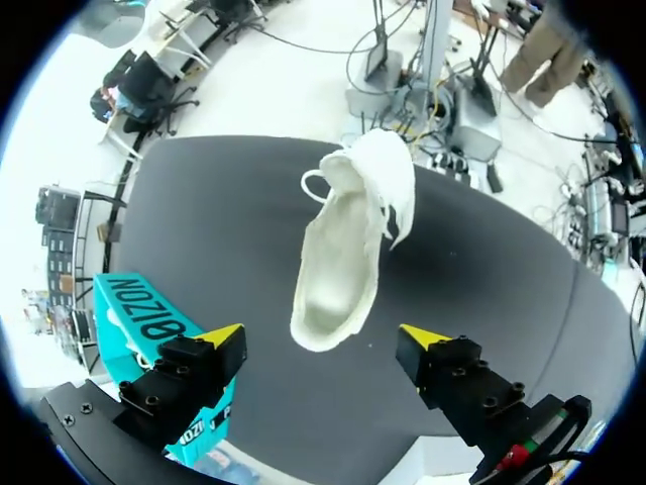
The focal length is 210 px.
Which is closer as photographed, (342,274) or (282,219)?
(342,274)

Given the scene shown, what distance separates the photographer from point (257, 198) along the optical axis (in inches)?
13.49

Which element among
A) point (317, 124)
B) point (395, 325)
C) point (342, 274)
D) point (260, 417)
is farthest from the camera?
point (317, 124)

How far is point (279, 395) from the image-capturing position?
30.5 cm

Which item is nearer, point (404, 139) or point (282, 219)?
point (282, 219)

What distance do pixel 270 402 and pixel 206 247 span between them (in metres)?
0.316

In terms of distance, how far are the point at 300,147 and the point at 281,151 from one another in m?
0.036

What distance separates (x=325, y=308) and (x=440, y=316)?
0.548ft

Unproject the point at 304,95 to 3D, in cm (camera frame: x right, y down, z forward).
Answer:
(-13.6, -108.2, 123.0)

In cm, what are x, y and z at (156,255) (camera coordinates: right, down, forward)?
(-41.1, 1.7, 40.9)

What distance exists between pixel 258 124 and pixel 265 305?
142.4 centimetres

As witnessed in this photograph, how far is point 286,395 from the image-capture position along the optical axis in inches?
11.87

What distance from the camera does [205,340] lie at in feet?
0.251

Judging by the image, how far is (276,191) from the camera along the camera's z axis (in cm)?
33.5

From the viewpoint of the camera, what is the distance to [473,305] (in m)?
0.245

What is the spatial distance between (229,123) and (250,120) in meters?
0.220

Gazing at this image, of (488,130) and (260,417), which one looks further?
(488,130)

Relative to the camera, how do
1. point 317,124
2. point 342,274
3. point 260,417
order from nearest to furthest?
point 342,274
point 260,417
point 317,124

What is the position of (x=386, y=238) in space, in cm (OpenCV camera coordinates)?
(8.6, -1.3, 28.6)

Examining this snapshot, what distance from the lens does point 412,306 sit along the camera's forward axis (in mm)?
269

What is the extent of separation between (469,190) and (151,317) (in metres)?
0.597

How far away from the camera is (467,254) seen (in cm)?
25.5

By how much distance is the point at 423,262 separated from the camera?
271 millimetres
